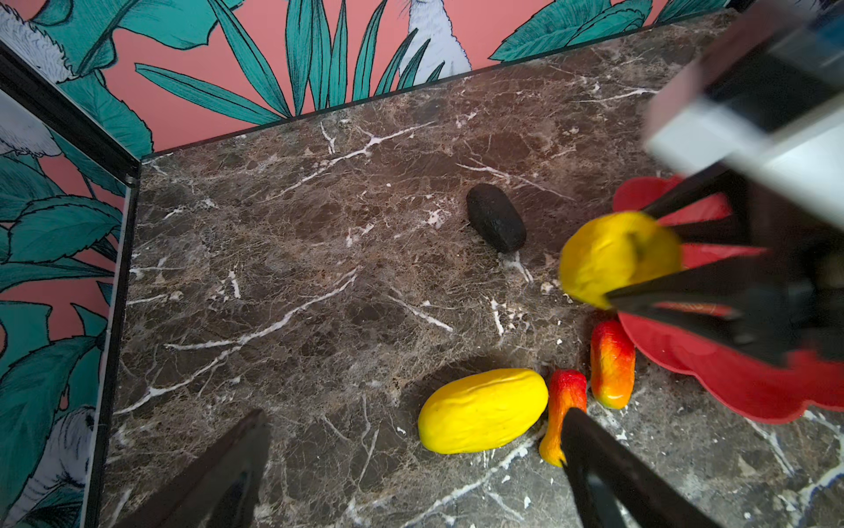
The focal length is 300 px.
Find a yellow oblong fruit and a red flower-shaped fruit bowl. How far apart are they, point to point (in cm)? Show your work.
Yellow oblong fruit: pixel (482, 411), depth ~ 26.5 cm
Red flower-shaped fruit bowl: pixel (766, 393), depth ~ 25.8 cm
Gap across the image ~ 24.6 cm
Depth gap = 26.5 - 25.8 = 0.7 cm
Total distance = sqrt(gap across the image**2 + depth gap**2) = sqrt(24.6**2 + 0.7**2) = 24.6 cm
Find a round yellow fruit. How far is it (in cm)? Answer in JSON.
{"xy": [622, 250], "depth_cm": 17.7}
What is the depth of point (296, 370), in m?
0.328
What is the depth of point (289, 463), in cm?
29.0
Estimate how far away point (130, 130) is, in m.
0.456
